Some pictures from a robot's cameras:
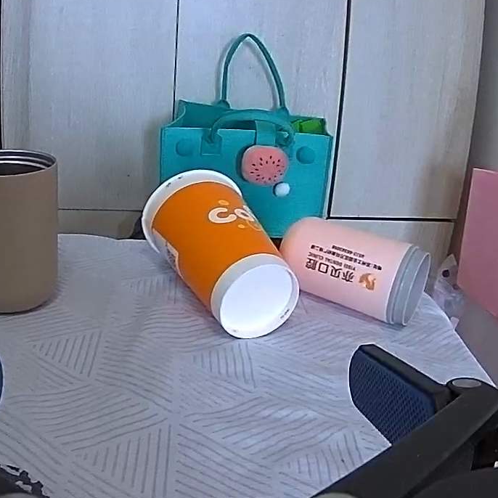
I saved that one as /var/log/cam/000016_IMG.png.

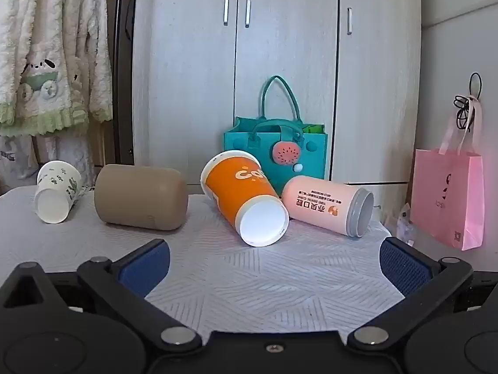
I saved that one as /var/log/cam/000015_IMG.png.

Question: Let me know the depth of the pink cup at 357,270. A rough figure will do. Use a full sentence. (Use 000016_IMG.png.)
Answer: The range from the camera to the pink cup at 357,270 is 0.38 m.

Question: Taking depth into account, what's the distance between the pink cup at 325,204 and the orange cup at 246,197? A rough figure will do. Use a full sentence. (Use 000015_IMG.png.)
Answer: The orange cup at 246,197 lies at a distance from the pink cup at 325,204 of about 0.10 m.

